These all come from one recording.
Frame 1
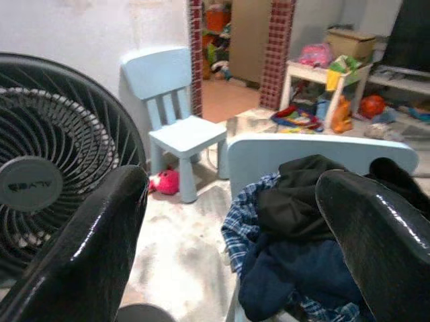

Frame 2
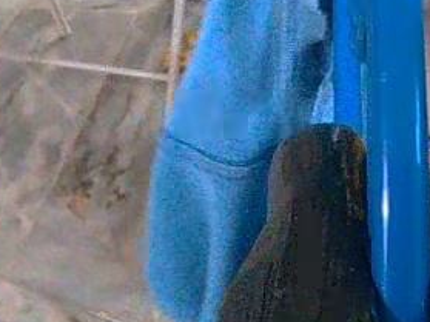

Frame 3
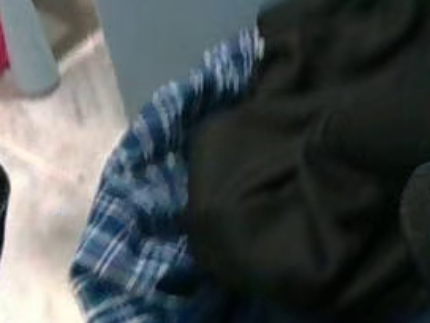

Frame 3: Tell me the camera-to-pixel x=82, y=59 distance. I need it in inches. Roughly 48.2 inches.
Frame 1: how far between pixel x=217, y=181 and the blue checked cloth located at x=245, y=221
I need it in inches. Roughly 40.9 inches.
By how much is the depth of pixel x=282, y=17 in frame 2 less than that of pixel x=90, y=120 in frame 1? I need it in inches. 7.0 inches.
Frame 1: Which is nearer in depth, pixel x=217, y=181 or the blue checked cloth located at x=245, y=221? The blue checked cloth located at x=245, y=221.
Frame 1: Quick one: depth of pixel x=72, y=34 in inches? Roughly 39.3 inches.
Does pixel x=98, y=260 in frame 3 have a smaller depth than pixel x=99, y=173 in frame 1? Yes.
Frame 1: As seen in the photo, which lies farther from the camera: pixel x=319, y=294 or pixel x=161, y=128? Pixel x=161, y=128.
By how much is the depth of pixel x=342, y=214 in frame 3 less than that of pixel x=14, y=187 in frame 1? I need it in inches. 2.1 inches.
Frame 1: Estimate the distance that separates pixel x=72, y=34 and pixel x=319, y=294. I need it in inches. Roughly 44.1 inches.
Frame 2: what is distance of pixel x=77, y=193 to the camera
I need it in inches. Roughly 47.0 inches.
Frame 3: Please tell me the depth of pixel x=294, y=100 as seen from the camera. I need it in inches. Roughly 11.5 inches.
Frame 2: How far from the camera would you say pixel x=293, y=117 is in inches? Roughly 5.7 inches.
